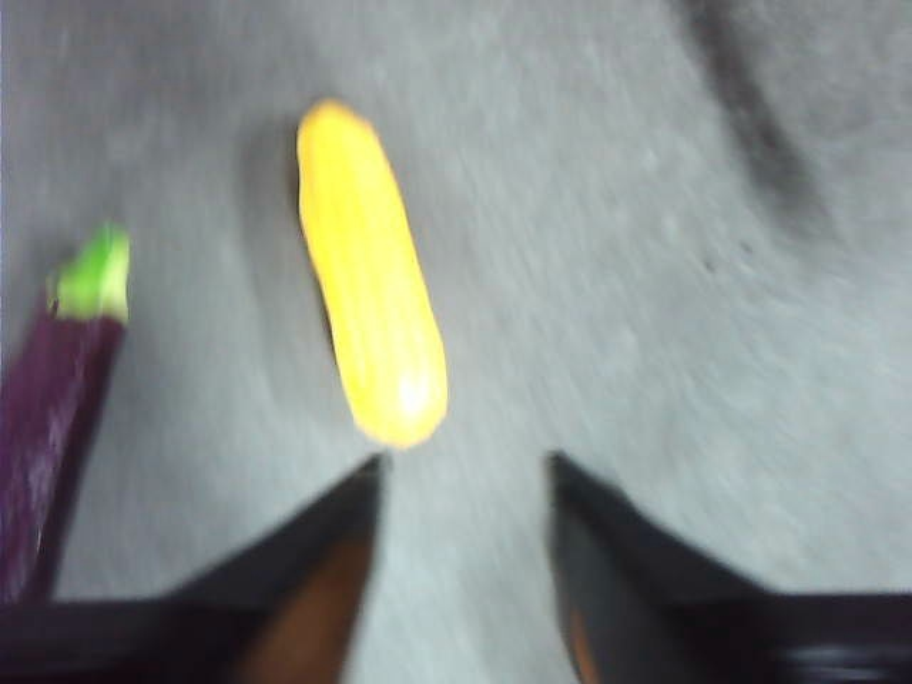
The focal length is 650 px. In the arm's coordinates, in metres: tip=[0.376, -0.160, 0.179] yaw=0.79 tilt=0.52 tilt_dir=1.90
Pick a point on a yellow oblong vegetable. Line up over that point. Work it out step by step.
Yellow oblong vegetable: pixel (388, 342)
Where the gripper would land: (384, 442)
Offset right in the image ≈ -0.001 m
Offset up in the image ≈ 0.040 m
Image right, in the arm's axes = (cos(yaw), sin(yaw)) = (cos(0.79), sin(0.79)) = (0.704, 0.710)
Image up, in the arm's axes = (-sin(yaw), cos(yaw)) = (-0.710, 0.704)
Move = offset right * image right + offset up * image up = -0.001 * (0.704, 0.710) + 0.040 * (-0.710, 0.704) = (-0.029, 0.027) m
Target = tip + move = (0.376, -0.160) + (-0.029, 0.027) = (0.347, -0.133) m
Distance to move = sqrt((-0.029)^2 + 0.027^2) = 0.040 m
Lined up already (within 0.02 m)? 0.040 >= 0.02, so no
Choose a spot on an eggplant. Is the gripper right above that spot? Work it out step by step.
Eggplant: pixel (54, 385)
Where the gripper would land: (384, 442)
Offset right in the image ≈ -0.120 m
Offset up in the image ≈ 0.023 m
Image right, in the arm's axes = (cos(yaw), sin(yaw)) = (cos(0.79), sin(0.79)) = (0.704, 0.710)
Image up, in the arm's axes = (-sin(yaw), cos(yaw)) = (-0.710, 0.704)
Move = offset right * image right + offset up * image up = -0.120 * (0.704, 0.710) + 0.023 * (-0.710, 0.704) = (-0.101, -0.069) m
Target = tip + move = (0.376, -0.160) + (-0.101, -0.069) = (0.275, -0.229) m
Distance to move = sqrt((-0.101)^2 + (-0.069)^2) = 0.122 m
Lined up (within 0.02 m)? 0.122 >= 0.02, so no
